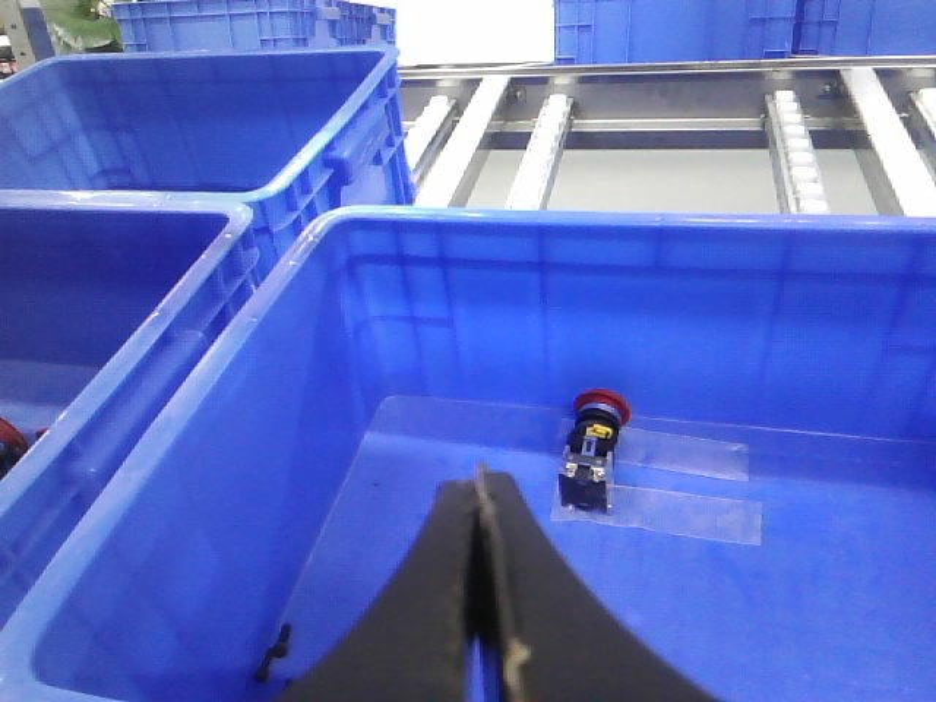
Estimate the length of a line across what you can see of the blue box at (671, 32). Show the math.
Actual span ≈ 41.4 cm
Endpoints: (556, 32), (791, 32)
Span in pixels = 791 − 556 = 235 px
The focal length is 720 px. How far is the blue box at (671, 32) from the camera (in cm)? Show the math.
Distance = focal length × actual span ÷ span in pixels = 720 × 41.4 ÷ 235 = 126.8 cm
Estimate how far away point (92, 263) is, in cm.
54.3
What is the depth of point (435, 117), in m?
1.004
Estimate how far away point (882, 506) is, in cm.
43.8
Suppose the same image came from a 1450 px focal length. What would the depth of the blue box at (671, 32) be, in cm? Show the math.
Distance = focal length × actual span ÷ span in pixels = 1450 × 41.4 ÷ 235 = 255.4 cm
